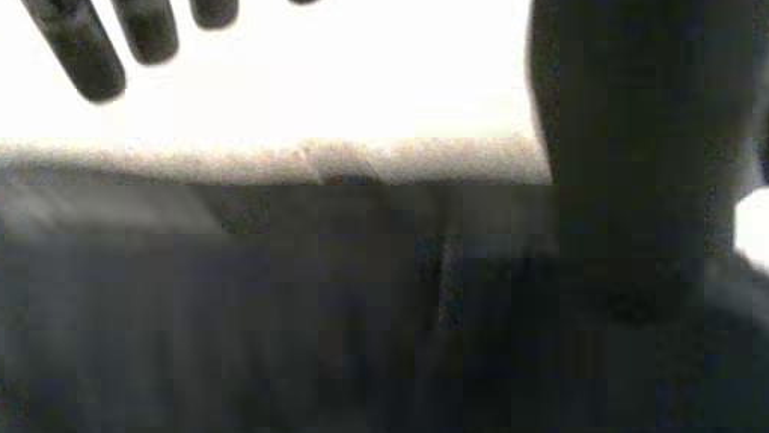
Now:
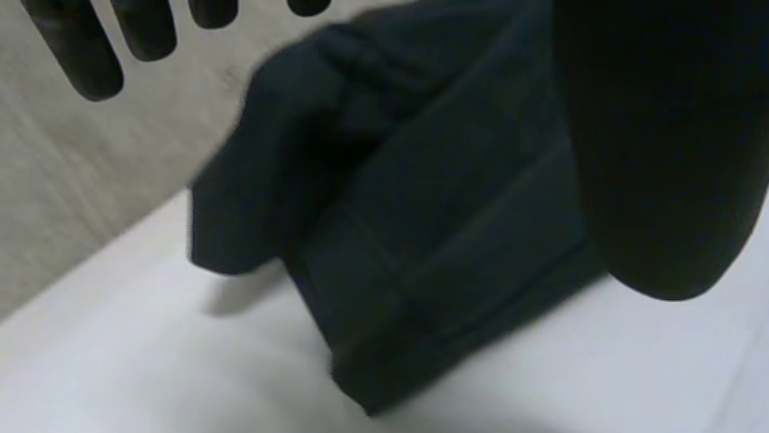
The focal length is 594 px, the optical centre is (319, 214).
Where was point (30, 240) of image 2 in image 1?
out of view
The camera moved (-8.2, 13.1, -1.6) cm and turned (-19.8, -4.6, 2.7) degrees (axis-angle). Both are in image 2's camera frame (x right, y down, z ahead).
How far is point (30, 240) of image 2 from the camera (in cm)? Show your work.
Match in image 1: out of view, so can't triangulate
Depth by eye ≈ 54.6 cm
